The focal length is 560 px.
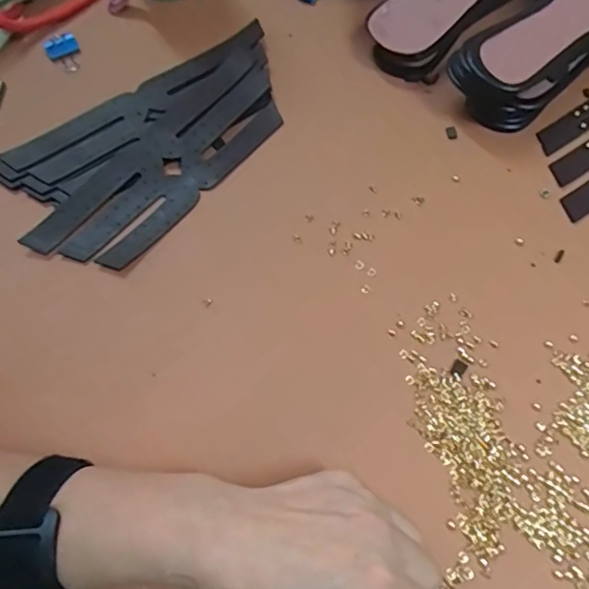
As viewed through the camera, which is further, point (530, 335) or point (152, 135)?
point (152, 135)

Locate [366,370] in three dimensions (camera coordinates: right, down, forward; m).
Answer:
(0.043, 0.045, 0.335)

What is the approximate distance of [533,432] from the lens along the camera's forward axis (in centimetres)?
31.7

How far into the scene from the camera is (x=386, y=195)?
0.384 metres

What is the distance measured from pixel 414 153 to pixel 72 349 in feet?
0.869

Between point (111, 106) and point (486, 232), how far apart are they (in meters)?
0.278

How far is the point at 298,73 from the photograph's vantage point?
41.8cm

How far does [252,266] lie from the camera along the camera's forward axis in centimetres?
36.5

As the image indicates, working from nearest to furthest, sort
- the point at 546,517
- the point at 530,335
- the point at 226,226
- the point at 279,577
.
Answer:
the point at 279,577, the point at 546,517, the point at 530,335, the point at 226,226

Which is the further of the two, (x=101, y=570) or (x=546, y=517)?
(x=546, y=517)

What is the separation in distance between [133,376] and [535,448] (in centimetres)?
23.6

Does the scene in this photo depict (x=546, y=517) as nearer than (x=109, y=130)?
Yes

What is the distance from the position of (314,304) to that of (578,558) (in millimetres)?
198

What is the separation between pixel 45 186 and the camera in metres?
0.392

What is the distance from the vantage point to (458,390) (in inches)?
12.92

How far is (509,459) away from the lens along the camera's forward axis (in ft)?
1.020

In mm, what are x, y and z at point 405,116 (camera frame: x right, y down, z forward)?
(81, -130, 408)

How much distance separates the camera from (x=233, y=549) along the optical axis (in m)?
0.240

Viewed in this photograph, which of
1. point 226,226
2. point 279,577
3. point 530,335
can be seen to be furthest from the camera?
point 226,226

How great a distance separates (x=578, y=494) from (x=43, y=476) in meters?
0.277

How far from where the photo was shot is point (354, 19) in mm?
452

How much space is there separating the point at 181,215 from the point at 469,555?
27.0 cm

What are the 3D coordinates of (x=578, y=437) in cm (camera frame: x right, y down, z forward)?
(16.0, 8.1, 31.5)
